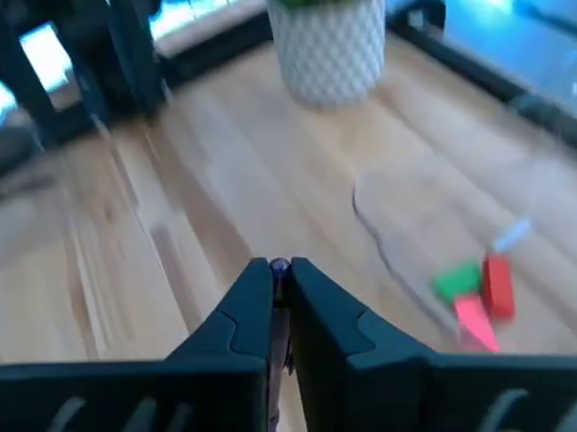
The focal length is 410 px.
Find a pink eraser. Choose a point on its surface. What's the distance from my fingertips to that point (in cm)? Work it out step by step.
Where the fingertips would meet: pixel (283, 277), depth ≈ 10.9 cm
Pink eraser: pixel (469, 308), depth ≈ 32.8 cm
Forward = object depth - fingertip depth = 32.8 - 10.9 = 21.9 cm
Right of the fingertips ≈ 17.2 cm
Down from the fingertips ≈ 6.2 cm
Distance = √(forward² + right² + down²) = √(21.9² + 17.2² + 6.2²) = 28.5 cm
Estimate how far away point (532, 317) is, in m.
0.32
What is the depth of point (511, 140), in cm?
42.9
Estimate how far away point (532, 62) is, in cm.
177.3
